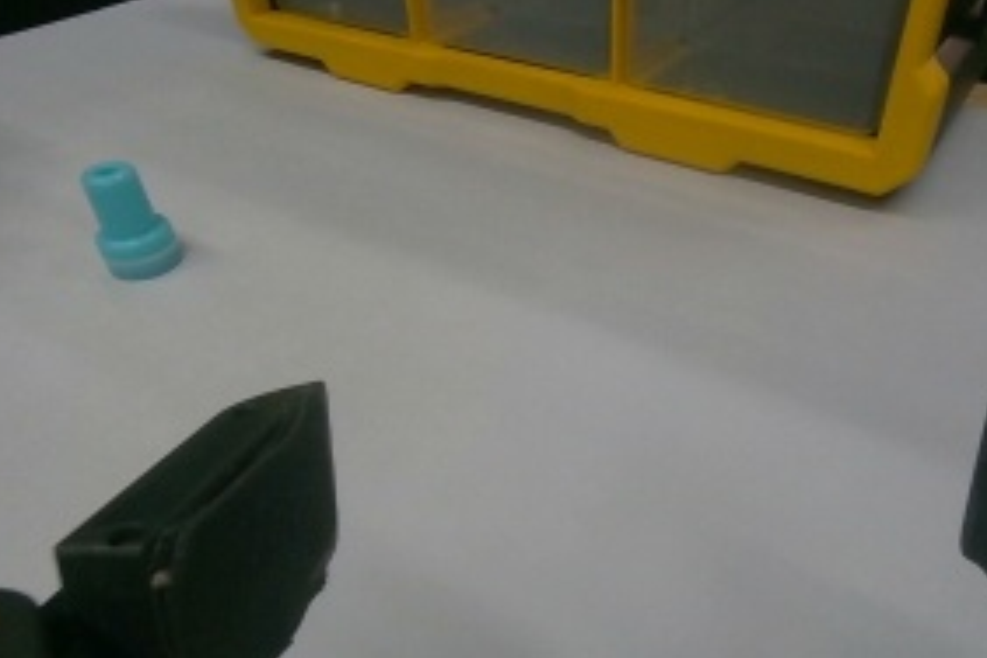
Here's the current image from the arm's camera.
The estimated width of the plug is 2.4cm.
